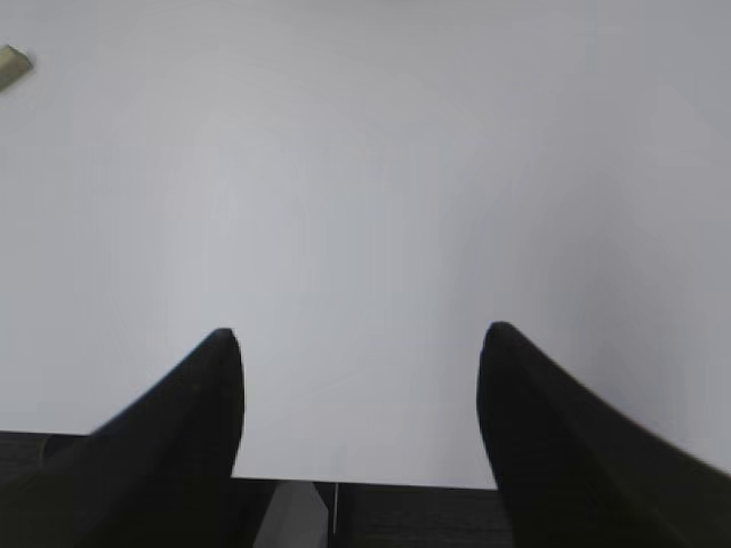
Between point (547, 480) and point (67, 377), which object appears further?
point (67, 377)

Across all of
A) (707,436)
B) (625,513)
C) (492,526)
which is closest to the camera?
(625,513)

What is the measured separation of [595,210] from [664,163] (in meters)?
0.057

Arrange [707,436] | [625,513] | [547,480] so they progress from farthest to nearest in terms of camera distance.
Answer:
[707,436] → [547,480] → [625,513]

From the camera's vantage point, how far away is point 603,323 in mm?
391

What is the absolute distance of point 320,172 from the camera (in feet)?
1.301

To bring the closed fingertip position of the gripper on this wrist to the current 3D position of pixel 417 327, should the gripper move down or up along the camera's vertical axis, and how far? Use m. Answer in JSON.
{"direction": "down", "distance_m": 0.027}

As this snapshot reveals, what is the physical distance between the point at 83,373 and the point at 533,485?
38.2 cm

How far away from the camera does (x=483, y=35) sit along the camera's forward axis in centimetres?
39.6

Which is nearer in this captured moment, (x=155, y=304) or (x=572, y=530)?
(x=572, y=530)

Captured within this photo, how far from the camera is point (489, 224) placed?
393 mm

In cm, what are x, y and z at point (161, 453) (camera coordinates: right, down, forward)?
(-2.8, 2.7, 7.7)

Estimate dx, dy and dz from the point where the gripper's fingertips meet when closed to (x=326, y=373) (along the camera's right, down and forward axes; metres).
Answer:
(-0.028, 0.059, 0.272)

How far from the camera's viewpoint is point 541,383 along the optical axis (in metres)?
0.093

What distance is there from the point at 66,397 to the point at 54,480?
0.377 m

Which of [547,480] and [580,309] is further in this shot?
[580,309]

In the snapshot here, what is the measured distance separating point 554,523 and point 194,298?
348mm

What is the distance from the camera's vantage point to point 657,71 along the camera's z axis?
39.3cm

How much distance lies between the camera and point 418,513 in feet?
3.573

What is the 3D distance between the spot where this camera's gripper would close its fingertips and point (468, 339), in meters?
0.282

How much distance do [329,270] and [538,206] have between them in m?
0.153

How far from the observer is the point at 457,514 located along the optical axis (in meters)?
1.090

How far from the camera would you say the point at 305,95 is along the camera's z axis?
0.398 meters

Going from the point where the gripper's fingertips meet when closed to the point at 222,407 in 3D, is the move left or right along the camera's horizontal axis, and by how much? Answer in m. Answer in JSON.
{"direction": "left", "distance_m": 0.026}

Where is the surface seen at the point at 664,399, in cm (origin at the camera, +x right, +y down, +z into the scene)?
(20.4, 10.1, 38.9)

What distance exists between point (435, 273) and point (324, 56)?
0.173 metres

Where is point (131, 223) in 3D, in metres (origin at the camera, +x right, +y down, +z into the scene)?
(-0.167, -0.021, 0.398)
